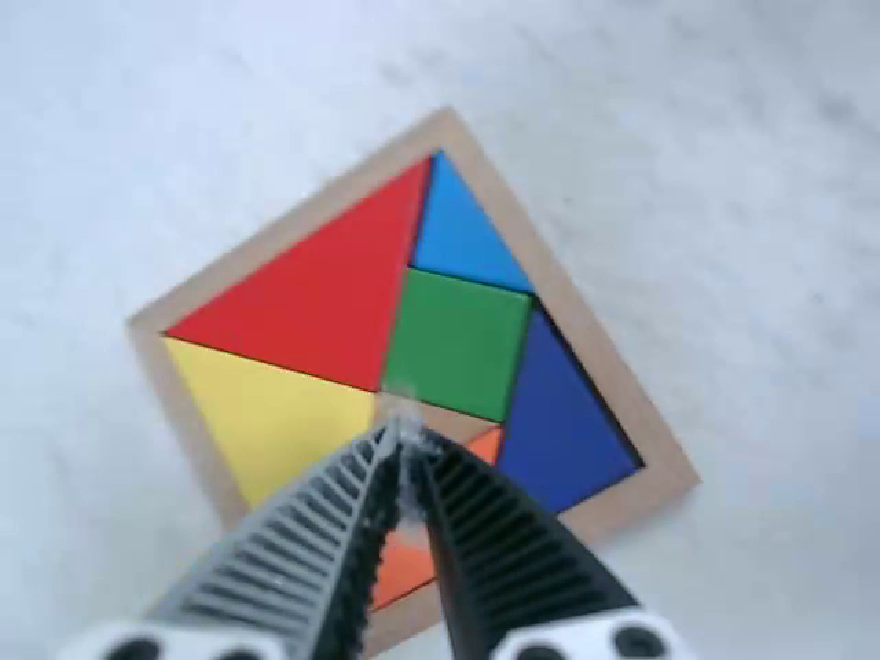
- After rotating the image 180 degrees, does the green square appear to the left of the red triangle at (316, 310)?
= yes
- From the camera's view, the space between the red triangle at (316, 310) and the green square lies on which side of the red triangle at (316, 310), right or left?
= right
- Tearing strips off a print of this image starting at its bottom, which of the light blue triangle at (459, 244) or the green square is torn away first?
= the green square
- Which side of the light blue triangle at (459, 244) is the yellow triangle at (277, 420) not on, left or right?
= right
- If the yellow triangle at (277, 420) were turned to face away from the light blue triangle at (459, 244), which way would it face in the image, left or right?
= left
